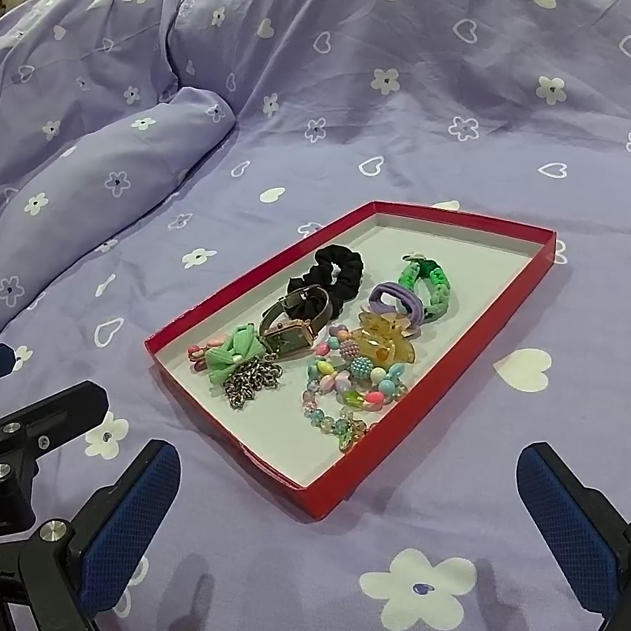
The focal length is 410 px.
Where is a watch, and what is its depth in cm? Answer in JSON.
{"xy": [294, 335], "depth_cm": 28.5}
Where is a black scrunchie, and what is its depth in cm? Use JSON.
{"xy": [342, 291], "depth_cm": 33.2}
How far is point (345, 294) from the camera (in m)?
0.334
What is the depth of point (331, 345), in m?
0.262
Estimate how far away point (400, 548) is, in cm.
15.2
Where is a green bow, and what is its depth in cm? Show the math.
Position in the image: (242, 345)
Opposite edges: (208, 370), (256, 335)
Size in pixels = √((256 − 208)² + (370 − 335)²) = 59 px
Physical size ≈ 4.2 cm
Depth = focal length × physical size / size in pixels = 410 × 4.2 / 59 = 29.2 cm
